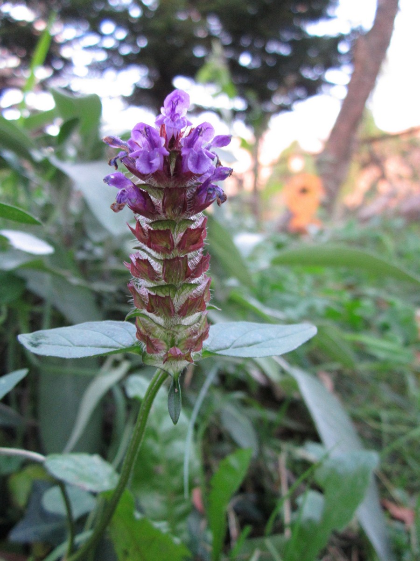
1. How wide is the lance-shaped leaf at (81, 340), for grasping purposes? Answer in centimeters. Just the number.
0.6
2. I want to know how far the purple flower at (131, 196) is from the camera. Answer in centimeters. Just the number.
9.3
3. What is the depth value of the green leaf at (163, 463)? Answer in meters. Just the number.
0.147
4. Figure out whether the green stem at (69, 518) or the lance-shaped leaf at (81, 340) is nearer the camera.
lance-shaped leaf
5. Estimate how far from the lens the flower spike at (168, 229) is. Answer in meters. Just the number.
0.094
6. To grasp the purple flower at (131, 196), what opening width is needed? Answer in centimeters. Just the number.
0.5
